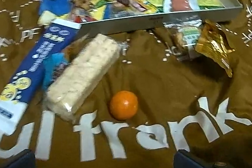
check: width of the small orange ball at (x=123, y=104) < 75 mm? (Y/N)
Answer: Y
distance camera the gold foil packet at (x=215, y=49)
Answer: 264 mm
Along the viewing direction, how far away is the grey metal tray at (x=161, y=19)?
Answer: 321 mm
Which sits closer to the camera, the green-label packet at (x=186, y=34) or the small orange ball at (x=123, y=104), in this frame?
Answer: The small orange ball
